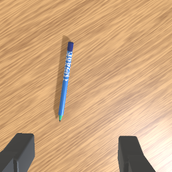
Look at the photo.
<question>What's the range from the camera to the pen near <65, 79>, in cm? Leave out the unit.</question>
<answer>31.1</answer>
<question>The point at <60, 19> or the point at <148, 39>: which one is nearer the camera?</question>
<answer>point at <60, 19></answer>
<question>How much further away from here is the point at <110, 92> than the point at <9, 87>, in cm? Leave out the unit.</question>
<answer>5.1</answer>
